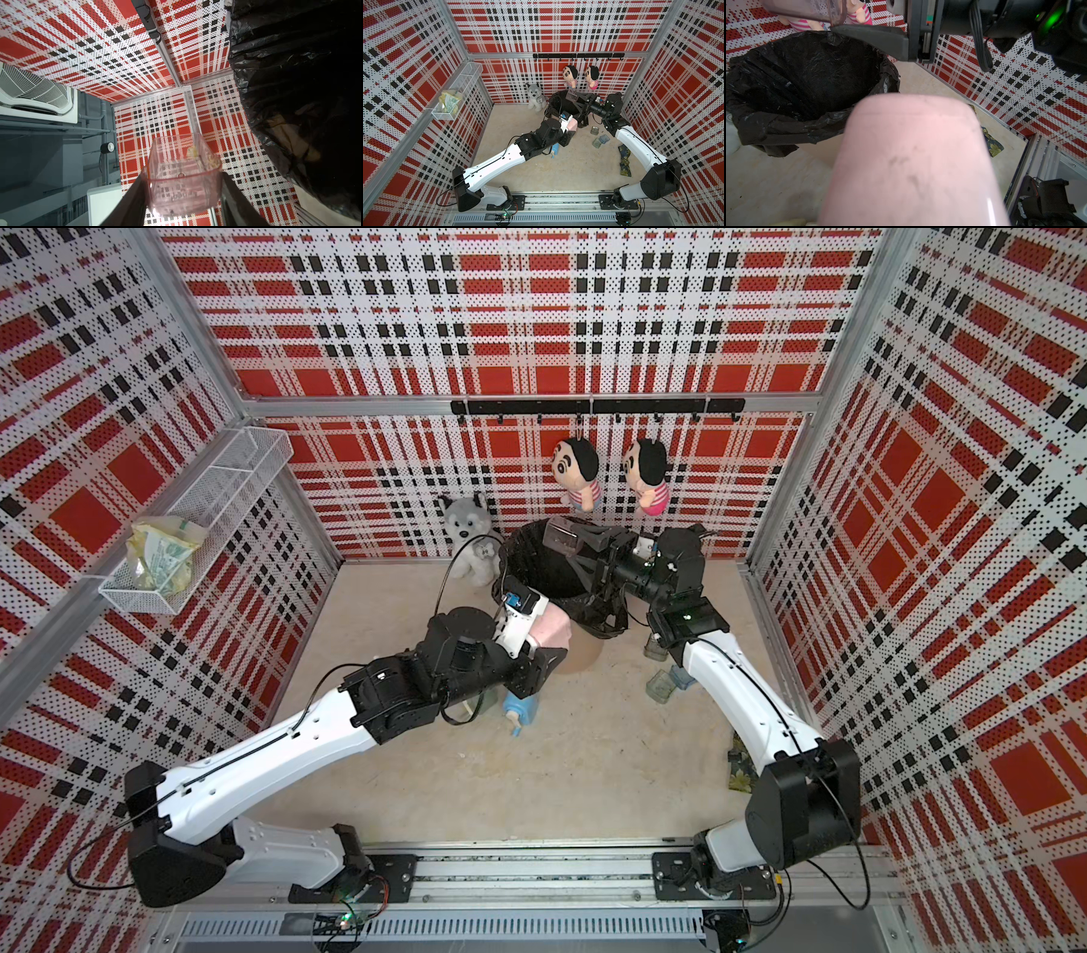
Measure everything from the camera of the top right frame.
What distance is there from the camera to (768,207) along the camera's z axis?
318 millimetres

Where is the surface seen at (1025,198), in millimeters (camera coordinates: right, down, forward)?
(336, 231, 361)

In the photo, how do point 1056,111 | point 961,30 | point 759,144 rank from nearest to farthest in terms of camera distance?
1. point 961,30
2. point 759,144
3. point 1056,111

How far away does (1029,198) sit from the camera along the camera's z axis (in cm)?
34.8

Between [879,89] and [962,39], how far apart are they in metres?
0.552

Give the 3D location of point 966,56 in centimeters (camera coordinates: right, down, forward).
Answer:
(27.5, -24.2, 59.9)

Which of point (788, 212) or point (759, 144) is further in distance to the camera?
point (788, 212)

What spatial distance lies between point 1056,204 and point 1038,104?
36.0 centimetres

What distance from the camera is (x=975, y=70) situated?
0.599 meters

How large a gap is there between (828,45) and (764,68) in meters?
0.120

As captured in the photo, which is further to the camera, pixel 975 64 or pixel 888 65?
pixel 975 64

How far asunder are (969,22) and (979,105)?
58.0cm

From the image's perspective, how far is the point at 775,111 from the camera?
8.53 inches

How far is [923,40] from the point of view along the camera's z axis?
119mm

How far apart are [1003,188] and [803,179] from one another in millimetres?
607

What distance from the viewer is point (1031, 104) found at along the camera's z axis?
502 mm

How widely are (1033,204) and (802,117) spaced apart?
1.950 ft

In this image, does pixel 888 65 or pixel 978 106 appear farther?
pixel 978 106

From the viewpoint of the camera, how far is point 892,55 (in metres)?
0.123

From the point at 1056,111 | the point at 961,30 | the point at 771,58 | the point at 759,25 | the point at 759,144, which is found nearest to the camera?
the point at 961,30

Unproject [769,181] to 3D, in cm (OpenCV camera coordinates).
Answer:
(-38.2, 17.9, 34.8)

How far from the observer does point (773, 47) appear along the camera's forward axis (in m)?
0.227

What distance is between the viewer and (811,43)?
27.0 cm
